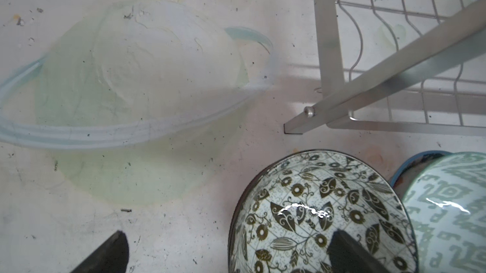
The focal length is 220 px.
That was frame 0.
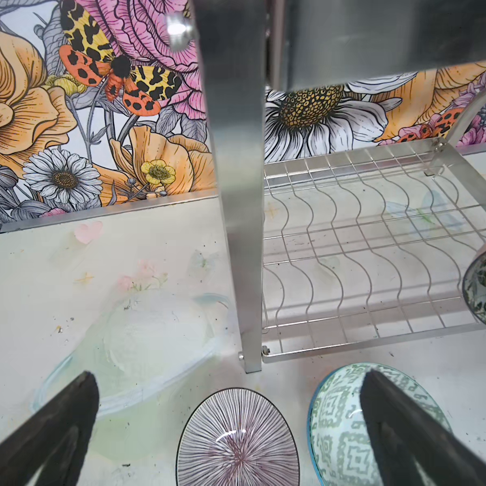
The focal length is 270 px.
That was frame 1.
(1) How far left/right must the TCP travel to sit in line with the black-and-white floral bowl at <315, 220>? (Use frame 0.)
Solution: It comes to 7.1 centimeters to the right.
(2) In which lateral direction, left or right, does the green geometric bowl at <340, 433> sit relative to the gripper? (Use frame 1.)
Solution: Confirmed: right.
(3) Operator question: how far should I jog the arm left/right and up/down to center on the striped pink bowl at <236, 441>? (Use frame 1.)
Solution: Go 0.8 centimeters to the right and 23.2 centimeters down.
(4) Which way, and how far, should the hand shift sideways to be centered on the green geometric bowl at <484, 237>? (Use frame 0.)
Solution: 21.7 centimeters to the right.
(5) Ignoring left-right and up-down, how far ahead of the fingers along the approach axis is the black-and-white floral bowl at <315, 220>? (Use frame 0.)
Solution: 6.5 centimeters along the approach axis.
